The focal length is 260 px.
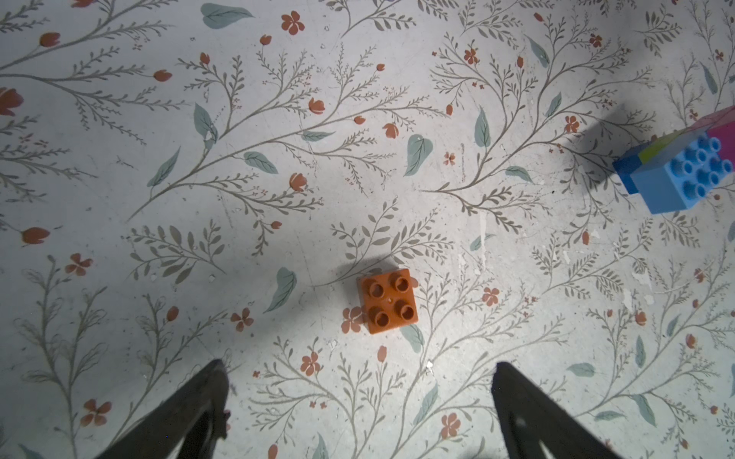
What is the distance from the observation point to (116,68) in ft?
0.521

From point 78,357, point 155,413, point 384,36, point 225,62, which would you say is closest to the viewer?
point 155,413

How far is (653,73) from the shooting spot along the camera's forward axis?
0.835 feet

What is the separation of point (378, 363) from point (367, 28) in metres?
0.228

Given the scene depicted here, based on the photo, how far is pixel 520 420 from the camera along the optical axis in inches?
3.14

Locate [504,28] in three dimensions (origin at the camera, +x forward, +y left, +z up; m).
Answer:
(0.223, -0.118, 0.164)

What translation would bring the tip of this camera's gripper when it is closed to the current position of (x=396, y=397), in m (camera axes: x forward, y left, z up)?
(0.075, -0.019, -0.054)

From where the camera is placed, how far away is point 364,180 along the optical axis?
183mm

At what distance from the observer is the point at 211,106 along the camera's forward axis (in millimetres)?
167

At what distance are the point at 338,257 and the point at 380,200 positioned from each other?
48 mm

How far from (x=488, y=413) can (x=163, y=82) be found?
301 millimetres

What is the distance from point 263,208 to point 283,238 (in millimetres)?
22

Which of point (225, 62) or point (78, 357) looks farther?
point (225, 62)

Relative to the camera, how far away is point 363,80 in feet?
0.627

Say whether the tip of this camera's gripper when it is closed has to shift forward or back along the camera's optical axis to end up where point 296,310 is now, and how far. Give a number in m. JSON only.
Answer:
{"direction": "forward", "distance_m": 0.069}

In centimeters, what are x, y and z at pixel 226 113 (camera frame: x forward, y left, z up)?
(16.9, 9.3, 7.1)

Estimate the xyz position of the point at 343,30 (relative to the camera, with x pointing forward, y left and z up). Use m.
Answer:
(0.192, 0.018, 0.140)

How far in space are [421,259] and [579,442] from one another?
0.414 ft

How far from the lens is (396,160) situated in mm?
189

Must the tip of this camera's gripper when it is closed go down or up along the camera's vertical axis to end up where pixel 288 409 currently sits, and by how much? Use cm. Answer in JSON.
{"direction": "down", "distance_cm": 5.2}

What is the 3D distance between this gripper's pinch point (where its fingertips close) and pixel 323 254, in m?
0.089

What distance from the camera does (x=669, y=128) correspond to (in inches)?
9.84

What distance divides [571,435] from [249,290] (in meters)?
0.157

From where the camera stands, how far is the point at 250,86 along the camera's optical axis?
17.4 cm

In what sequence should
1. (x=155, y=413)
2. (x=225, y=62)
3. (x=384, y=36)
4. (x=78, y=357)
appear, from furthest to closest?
1. (x=384, y=36)
2. (x=225, y=62)
3. (x=78, y=357)
4. (x=155, y=413)

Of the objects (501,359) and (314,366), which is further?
(501,359)
